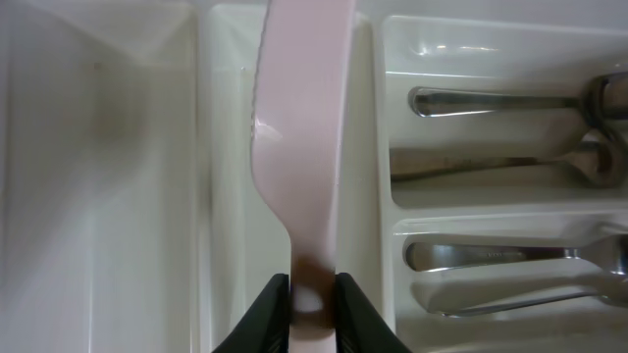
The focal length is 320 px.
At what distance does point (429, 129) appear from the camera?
0.675 feet

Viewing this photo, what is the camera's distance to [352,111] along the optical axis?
0.559 feet

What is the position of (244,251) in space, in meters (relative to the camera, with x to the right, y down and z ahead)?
(-0.040, 0.043, 0.184)

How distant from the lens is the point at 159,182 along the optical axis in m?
0.179

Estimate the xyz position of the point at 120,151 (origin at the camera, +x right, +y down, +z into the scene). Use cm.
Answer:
(-10.9, -1.4, 17.7)

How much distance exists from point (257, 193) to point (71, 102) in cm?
10.7

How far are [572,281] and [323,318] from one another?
212mm

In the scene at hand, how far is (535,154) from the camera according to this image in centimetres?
21.5

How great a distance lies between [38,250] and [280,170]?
14.5 cm

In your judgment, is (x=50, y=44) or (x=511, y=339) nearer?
(x=50, y=44)

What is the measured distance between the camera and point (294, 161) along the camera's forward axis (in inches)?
3.15

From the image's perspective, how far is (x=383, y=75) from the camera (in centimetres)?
15.9

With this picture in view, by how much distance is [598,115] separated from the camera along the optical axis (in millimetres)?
223

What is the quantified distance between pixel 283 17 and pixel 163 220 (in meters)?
0.145

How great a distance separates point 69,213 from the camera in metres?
0.168

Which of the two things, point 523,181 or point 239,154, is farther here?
point 523,181

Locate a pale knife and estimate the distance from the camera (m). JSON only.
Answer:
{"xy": [301, 118], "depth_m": 0.077}

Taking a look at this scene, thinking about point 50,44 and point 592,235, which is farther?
point 592,235
